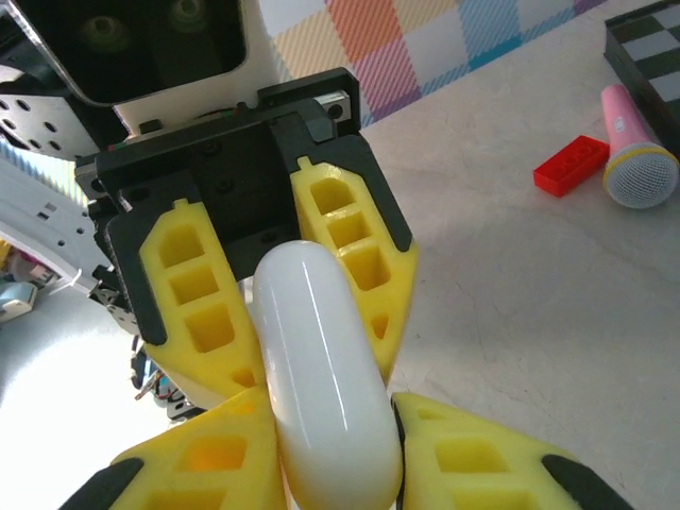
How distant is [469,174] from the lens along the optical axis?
47.9 centimetres

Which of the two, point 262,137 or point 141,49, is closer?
point 141,49

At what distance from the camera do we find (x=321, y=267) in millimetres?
87

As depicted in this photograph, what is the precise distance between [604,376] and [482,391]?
3.29 inches

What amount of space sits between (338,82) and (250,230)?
0.197ft

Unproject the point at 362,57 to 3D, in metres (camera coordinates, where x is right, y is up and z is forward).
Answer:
(0.042, 0.301, 0.631)

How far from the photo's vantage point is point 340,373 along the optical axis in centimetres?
7.4

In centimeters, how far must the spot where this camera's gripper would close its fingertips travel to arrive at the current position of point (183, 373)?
3.8

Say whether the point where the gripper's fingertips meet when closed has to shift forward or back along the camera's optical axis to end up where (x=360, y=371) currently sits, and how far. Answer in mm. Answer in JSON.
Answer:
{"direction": "back", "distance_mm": 18}

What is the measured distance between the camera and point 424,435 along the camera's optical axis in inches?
2.75

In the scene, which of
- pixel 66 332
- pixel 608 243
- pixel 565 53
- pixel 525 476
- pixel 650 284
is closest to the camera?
pixel 525 476

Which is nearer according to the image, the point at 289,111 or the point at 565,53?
the point at 289,111

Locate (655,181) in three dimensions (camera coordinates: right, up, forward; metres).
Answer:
(0.260, 0.061, 0.336)

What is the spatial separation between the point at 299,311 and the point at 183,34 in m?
0.071

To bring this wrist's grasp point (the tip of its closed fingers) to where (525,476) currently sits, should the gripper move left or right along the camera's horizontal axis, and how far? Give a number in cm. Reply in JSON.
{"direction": "right", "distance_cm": 2.5}

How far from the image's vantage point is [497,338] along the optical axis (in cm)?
34.3

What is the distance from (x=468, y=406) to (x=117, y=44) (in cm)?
31.7

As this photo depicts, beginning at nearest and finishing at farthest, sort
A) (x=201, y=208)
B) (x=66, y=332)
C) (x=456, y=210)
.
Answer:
(x=201, y=208)
(x=456, y=210)
(x=66, y=332)

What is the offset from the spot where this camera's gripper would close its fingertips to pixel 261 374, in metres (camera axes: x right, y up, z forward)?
(-0.019, 0.007, 0.005)

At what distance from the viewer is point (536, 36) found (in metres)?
0.665

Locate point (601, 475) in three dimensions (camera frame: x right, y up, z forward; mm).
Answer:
(167, -137, 259)

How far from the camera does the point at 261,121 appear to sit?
0.419ft

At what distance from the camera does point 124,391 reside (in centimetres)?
49.8

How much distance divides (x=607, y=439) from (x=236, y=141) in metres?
0.295

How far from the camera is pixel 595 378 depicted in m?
0.294

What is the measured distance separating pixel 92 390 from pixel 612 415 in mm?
554

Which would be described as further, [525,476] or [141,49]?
[141,49]
